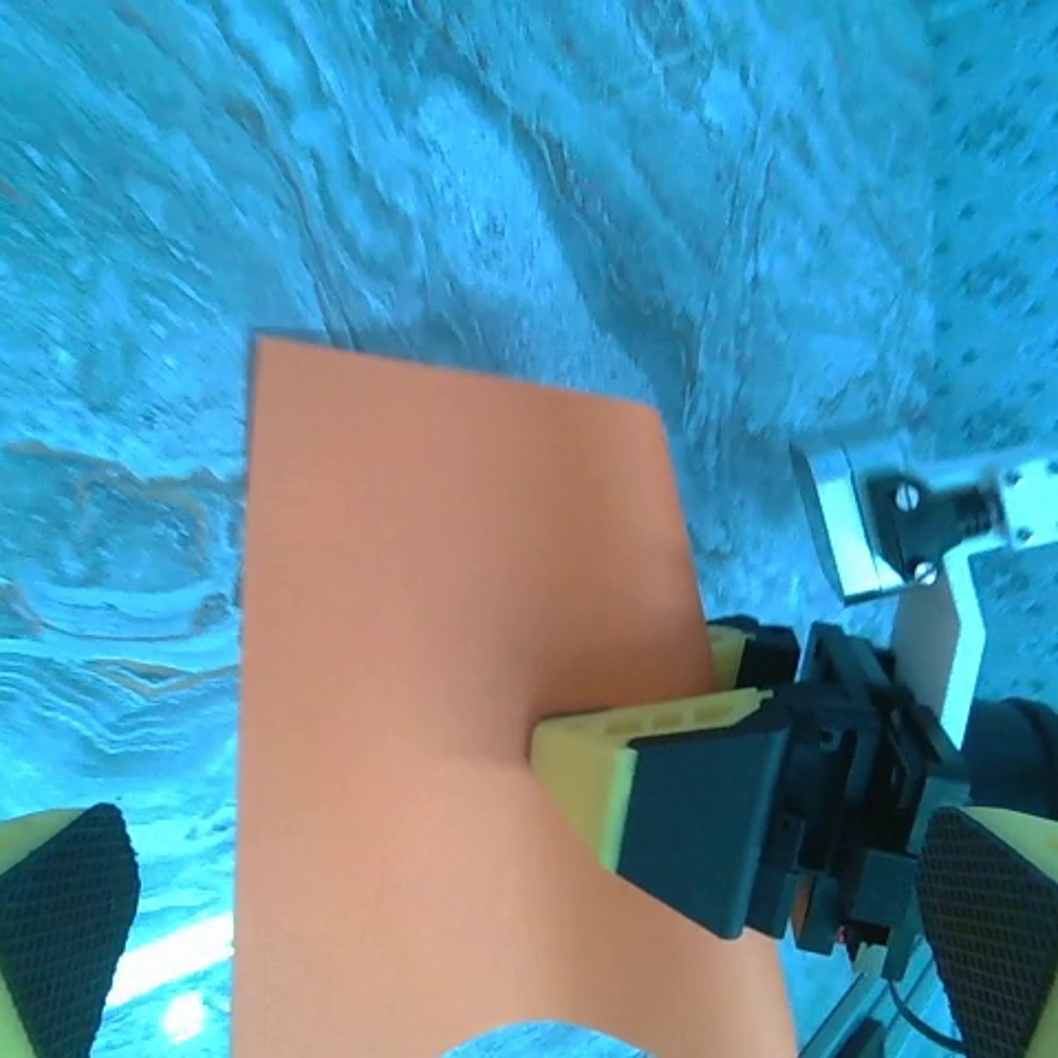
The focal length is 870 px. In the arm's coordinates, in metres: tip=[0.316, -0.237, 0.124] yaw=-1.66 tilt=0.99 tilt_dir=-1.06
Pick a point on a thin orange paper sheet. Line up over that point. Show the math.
Thin orange paper sheet: pixel (470, 567)
Spot straight below the gripper: (63, 733)
Error right in the picture ~ 0.104 m
Error up in the picture ~ 0.031 m
Picture right, in the arm's axes = (cos(yaw), sin(yaw)) = (cos(-1.66), sin(-1.66)) = (-0.089, -0.996)
Picture up, in the arm's axes = (-sin(yaw), cos(yaw)) = (0.996, -0.089)
Move = error right * picture right + error up * picture up = 0.104 * (-0.089, -0.996) + 0.031 * (0.996, -0.089) = (0.022, -0.106) m
Goal = tip + move = (0.316, -0.237) + (0.022, -0.106) = (0.338, -0.343) m
Distance to move = sqrt(0.022**2 + (-0.106)**2) = 0.108 m
Already lined up (within 0.02 m)? 0.108 >= 0.02, so no
